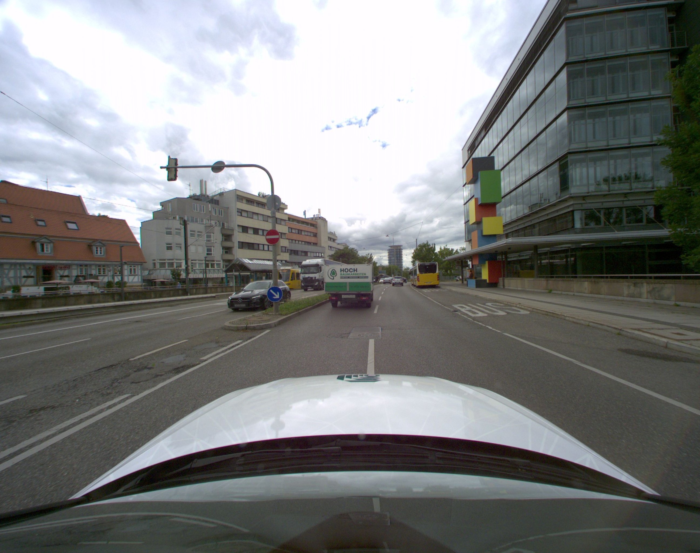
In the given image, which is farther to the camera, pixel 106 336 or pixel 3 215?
pixel 3 215

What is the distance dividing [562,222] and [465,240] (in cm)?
2431

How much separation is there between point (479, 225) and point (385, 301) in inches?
594

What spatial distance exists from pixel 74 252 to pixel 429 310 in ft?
144

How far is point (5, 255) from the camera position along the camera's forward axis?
2765cm

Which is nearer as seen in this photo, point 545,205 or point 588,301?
point 588,301

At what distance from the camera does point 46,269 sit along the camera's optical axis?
93.6 feet

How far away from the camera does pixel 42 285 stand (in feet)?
93.3

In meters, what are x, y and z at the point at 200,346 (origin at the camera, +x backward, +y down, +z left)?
(-5.98, 1.62, 3.53)

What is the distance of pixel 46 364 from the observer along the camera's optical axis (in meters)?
4.97

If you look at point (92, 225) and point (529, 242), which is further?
point (92, 225)

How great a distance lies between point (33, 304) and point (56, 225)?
28474mm

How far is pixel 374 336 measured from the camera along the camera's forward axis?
6.68 m

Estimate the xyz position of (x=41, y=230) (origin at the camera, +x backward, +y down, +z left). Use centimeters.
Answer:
(-3166, -533, 3791)

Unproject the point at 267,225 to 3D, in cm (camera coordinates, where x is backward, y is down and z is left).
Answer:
(-6841, -1270, 2285)

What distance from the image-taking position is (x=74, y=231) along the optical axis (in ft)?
112

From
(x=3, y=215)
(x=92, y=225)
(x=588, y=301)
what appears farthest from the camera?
(x=92, y=225)

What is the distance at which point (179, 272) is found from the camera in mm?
45957

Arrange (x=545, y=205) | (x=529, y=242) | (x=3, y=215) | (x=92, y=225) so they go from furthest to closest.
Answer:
(x=92, y=225), (x=3, y=215), (x=545, y=205), (x=529, y=242)

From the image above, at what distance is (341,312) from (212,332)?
5150mm

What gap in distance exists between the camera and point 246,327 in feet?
25.3

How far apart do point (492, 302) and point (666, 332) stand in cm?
793

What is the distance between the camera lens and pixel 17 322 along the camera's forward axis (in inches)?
412
